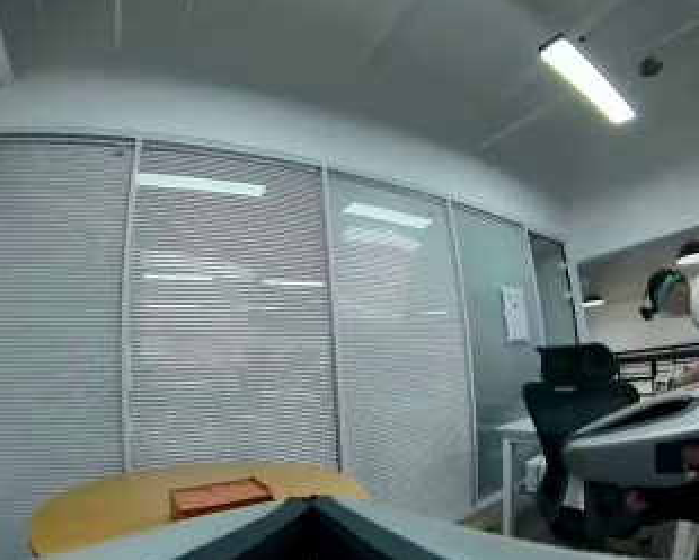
1. Say the depth of the surface at (165,520).
A) 1.09 m
B) 0.67 m
C) 1.76 m
B
2. Say the depth of the box located at (224,495).
A) 1.56 m
B) 6.97 m
C) 3.30 m
D) 0.74 m
D
3. Say the depth of the surface at (576,57).
A) 1.93 m
B) 9.21 m
C) 4.21 m
D) 20.12 m
A
4. Say the depth of the surface at (167,434).
A) 6.14 m
B) 0.64 m
C) 1.36 m
D) 2.89 m
C
5. Say the depth of the surface at (578,342).
A) 1.82 m
B) 0.92 m
C) 3.59 m
C
